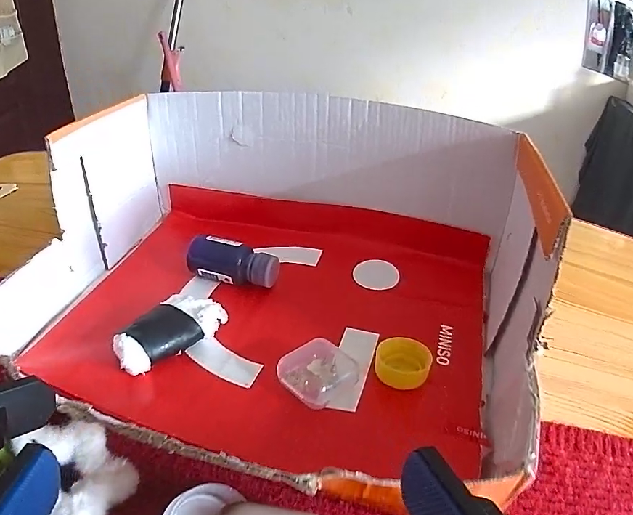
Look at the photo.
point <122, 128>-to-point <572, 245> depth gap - 0.086 m.
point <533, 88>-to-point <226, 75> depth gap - 0.223 m.
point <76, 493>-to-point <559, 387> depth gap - 0.094 m.
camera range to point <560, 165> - 1.220 m.
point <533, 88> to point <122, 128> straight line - 1.200 m.
